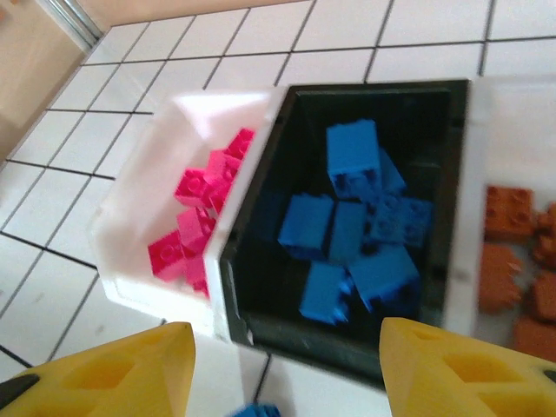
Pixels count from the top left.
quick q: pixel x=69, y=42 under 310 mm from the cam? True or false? false
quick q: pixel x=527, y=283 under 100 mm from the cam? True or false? false
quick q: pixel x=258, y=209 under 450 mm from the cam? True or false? true
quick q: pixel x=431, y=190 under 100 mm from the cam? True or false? false
